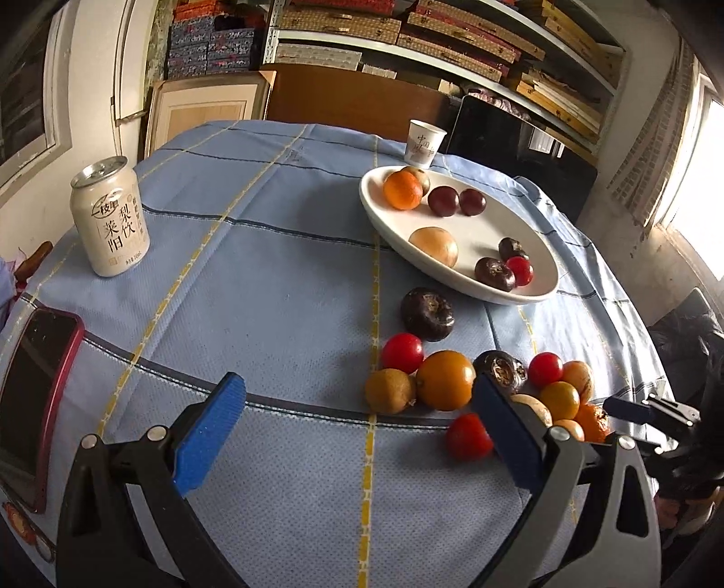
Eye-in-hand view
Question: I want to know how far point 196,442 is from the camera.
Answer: approx. 6.6 centimetres

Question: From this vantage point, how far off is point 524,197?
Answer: approx. 53.4 centimetres

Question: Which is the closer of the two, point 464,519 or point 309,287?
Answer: point 464,519

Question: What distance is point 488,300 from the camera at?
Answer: approx. 21.9 centimetres

